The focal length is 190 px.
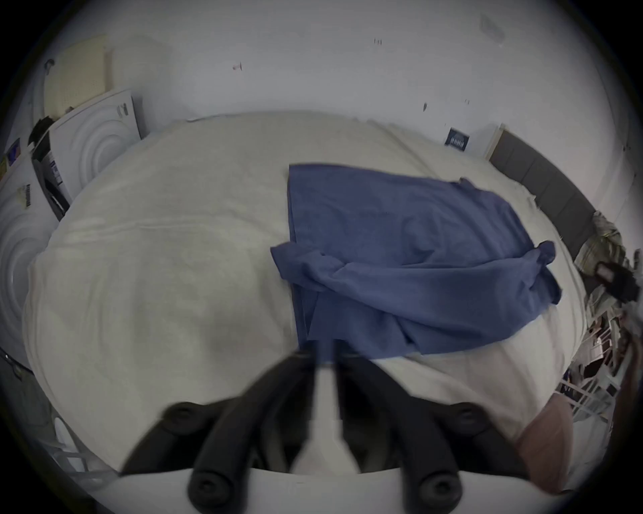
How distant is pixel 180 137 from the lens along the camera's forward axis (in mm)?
435

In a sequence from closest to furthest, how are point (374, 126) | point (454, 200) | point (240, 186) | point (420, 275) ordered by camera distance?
point (420, 275) < point (240, 186) < point (454, 200) < point (374, 126)

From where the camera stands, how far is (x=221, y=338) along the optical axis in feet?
0.470

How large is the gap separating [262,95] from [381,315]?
3.444 feet

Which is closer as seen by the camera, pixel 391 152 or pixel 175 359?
pixel 175 359

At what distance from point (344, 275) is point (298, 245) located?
0.062m

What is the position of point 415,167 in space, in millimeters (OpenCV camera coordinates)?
(242, -233, 419)

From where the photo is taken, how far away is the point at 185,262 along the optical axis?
179 mm

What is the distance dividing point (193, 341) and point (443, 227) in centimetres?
35.3

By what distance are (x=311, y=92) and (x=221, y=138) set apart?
0.590 m

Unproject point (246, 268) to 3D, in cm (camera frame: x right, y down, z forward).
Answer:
(-7.8, 1.2, 18.7)

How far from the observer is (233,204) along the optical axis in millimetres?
242

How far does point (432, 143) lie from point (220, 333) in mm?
1020

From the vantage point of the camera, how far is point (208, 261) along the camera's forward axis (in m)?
0.186

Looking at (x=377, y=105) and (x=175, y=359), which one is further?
(x=377, y=105)

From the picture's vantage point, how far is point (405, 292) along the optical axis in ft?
0.582

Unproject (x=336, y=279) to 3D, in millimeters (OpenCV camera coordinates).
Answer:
(14, 20, 173)

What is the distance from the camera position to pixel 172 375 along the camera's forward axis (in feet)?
0.371

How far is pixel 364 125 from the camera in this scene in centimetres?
64.1

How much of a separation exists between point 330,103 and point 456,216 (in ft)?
2.788

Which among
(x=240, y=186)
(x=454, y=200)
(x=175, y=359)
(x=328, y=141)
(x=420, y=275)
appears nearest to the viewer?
(x=175, y=359)

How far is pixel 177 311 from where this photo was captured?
14.8cm

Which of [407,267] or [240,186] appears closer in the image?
[407,267]
